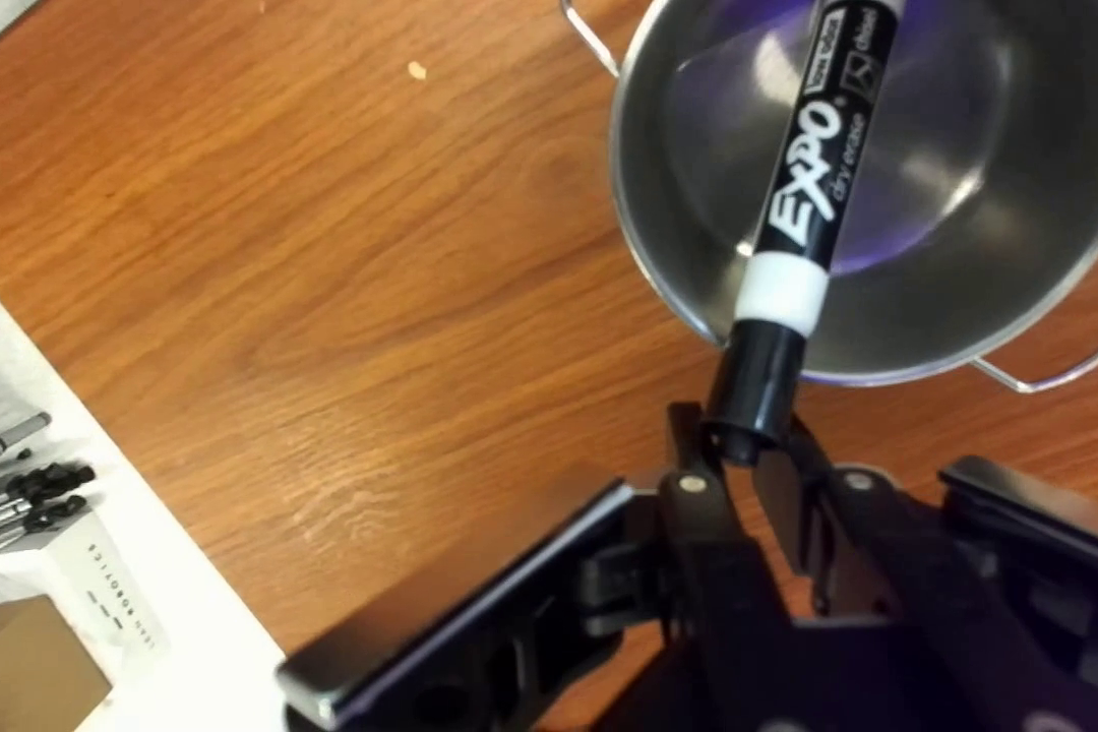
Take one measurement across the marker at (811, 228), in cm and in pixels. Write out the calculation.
Physical size ≈ 1.6 cm
Opposite edges: (763, 216), (838, 236)
Size in the image = √((838 - 763)² + (236 - 216)²) = 78 px
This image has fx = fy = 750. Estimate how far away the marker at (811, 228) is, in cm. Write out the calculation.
Distance = focal length × physical size / size in the image = 750 × 1.6 / 78 = 15.4 cm
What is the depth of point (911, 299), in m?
0.19
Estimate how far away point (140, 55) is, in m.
0.24
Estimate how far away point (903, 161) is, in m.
0.20
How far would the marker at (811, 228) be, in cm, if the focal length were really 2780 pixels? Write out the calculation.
Distance = focal length × physical size / size in the image = 2780 × 1.6 / 78 = 57.0 cm
